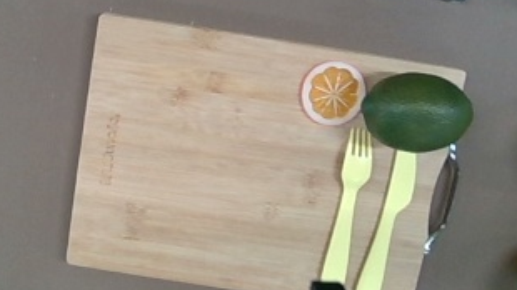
- How broad is the orange slice? Tell me briefly.
- 5.6 centimeters
- Let me know the depth of the cutting board at (205, 184). Tell me briefly.
- Roughly 59.0 centimeters from the viewpoint.
